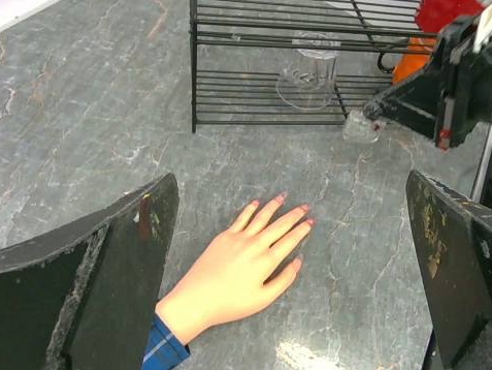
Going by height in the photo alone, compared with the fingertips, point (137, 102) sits higher.
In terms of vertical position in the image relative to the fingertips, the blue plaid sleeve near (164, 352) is further down.
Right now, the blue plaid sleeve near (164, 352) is 27 cm from the gripper tips.
